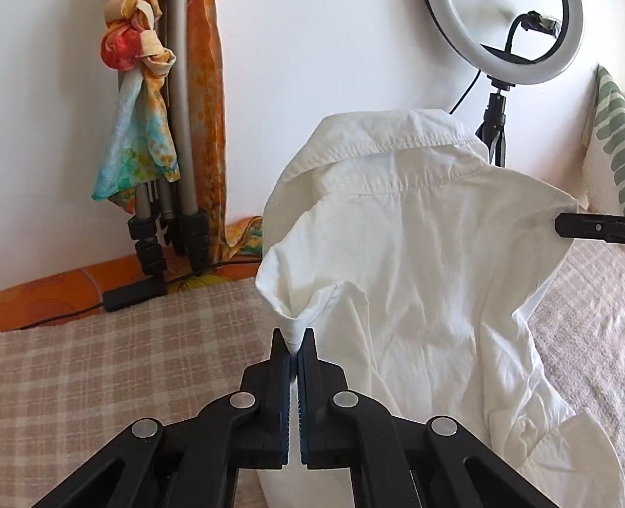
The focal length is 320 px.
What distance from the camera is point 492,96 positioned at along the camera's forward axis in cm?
33.5

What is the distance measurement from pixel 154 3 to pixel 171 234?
0.741 ft

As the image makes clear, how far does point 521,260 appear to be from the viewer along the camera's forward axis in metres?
0.193

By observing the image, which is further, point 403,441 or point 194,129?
point 194,129

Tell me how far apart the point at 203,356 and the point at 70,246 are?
214mm

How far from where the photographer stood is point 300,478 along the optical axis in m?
0.163

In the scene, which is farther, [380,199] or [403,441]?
[380,199]

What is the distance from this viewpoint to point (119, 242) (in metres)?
0.312

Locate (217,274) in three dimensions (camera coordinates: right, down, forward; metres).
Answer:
(-0.098, 0.021, 0.316)

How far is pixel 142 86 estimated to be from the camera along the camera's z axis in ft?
0.583

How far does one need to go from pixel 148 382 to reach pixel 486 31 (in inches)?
22.63

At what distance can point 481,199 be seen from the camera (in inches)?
7.68

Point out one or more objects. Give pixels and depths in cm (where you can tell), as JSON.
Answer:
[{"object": "blanket", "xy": [104, 367], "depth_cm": 21.3}, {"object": "folded tripod", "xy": [179, 120], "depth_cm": 21.6}, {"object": "shirt", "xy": [412, 285]}, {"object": "scarf", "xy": [135, 49], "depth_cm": 14.8}]

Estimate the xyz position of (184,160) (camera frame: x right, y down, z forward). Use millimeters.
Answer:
(-105, -78, 238)

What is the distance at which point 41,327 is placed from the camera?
8.98 inches

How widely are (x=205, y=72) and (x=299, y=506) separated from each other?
31.9 cm

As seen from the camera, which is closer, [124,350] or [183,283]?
[124,350]

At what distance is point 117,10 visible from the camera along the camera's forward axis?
126 millimetres
